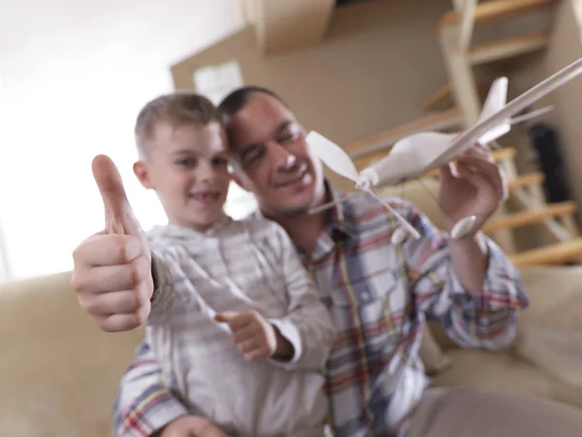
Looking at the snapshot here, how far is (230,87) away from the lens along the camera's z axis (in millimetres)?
2572

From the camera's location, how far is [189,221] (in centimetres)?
54

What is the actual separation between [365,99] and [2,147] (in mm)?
1861

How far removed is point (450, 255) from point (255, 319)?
1.18 ft

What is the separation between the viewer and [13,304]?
790 mm

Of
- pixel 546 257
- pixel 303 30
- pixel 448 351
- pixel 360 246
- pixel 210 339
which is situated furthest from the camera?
pixel 303 30

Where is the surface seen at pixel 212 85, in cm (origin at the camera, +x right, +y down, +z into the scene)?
(-42, -72, 260)

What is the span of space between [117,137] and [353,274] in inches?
28.5

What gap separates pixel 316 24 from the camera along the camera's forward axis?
228 centimetres

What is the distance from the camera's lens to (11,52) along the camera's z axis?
842 millimetres

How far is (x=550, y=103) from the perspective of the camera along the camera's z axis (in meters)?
1.96

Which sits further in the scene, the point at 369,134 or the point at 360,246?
the point at 369,134

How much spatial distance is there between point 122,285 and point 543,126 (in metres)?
2.21

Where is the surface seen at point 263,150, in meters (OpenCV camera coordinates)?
(-0.03, -0.09, 0.60)

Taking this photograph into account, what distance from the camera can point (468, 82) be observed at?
1860mm

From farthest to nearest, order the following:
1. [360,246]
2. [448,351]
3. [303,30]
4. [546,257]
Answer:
[303,30] > [546,257] > [448,351] > [360,246]

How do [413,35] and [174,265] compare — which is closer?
[174,265]

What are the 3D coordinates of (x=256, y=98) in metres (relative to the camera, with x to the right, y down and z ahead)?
(-0.05, -0.16, 0.65)

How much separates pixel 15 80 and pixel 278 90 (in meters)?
1.69

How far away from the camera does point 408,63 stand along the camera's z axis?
2611 mm

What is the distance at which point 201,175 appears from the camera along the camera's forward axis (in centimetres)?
49

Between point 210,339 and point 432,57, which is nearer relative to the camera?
point 210,339

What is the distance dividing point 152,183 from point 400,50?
7.73ft
